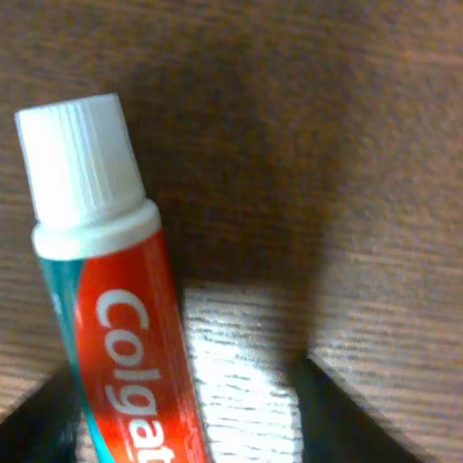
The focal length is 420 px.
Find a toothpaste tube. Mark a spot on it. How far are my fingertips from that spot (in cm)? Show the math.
Where the fingertips would meet: at (178, 383), depth ≈ 9.5 cm
Toothpaste tube: at (98, 233), depth ≈ 6.5 cm
Forward = object depth - fingertip depth = 6.5 - 9.5 = -3.0 cm
Right of the fingertips ≈ -1.2 cm
Down from the fingertips ≈ -3.4 cm
Total distance = sqrt(forward^2 + right^2 + down^2) = sqrt((-3.0)^2 + (-1.2)^2 + (-3.4)^2) = 4.7 cm
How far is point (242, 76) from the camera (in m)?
0.079
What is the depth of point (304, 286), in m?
0.091
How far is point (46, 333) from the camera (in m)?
0.094
